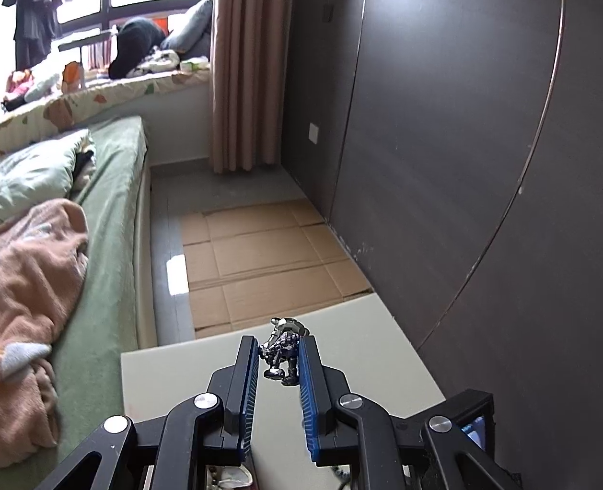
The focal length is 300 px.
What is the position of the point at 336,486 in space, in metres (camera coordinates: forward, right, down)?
(0.262, 0.050, 0.283)

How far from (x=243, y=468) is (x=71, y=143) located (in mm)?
993

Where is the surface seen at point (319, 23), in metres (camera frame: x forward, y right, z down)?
(1.073, 0.109, -1.017)

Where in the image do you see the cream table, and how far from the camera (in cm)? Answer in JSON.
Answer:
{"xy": [369, 357], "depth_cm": 41.0}

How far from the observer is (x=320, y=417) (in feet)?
0.236

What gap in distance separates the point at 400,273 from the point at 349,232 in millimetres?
352

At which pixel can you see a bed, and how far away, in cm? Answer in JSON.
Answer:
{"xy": [106, 222], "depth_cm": 58.8}

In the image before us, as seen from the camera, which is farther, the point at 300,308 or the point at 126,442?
the point at 300,308

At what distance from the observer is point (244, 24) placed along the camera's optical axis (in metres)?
1.136

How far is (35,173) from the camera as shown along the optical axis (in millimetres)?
560

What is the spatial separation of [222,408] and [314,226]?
1330 mm

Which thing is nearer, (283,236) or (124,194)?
(124,194)

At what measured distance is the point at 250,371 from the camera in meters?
0.098

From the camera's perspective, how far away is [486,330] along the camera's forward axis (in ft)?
2.074

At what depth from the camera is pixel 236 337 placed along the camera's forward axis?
16.34 inches

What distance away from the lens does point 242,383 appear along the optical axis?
0.087m

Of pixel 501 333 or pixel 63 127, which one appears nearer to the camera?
pixel 501 333

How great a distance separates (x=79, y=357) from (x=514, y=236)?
0.868 metres

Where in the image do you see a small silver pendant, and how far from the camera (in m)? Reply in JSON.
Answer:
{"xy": [286, 327], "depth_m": 0.166}

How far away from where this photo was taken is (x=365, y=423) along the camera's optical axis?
0.225ft
